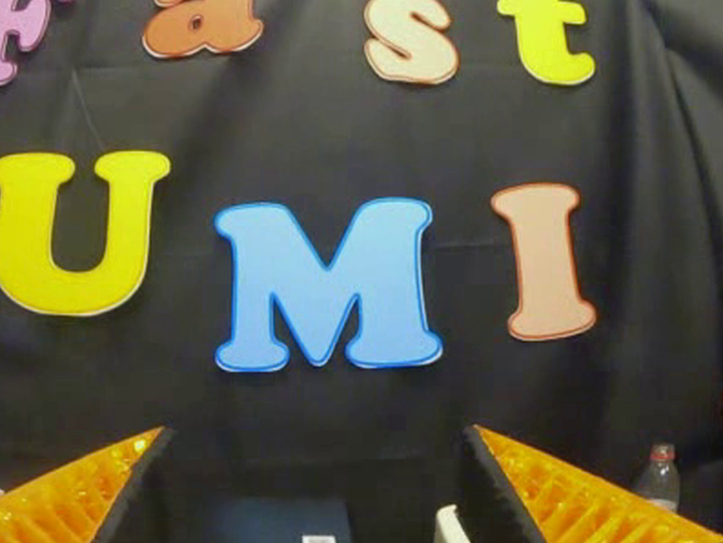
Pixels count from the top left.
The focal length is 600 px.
Relative to the camera, pixel x=219, y=505 sits at a depth of 600 millimetres.
distance from pixel x=219, y=505 to pixel x=514, y=277 is roughly 629 millimetres
The camera sees pixel x=303, y=281 at a depth of 945 millimetres.
The distance between the camera and pixel x=514, y=277 comes out to 985 millimetres.
The camera depth at pixel x=235, y=480 is 869 millimetres.
Depth-wise, of pixel x=221, y=531 and pixel x=22, y=223, the nearer is pixel x=221, y=531.
Seen from the camera, pixel x=266, y=279 lies at a depth of 941 millimetres.
Pixel x=266, y=279 and pixel x=303, y=281 sit about 58 millimetres from each other.
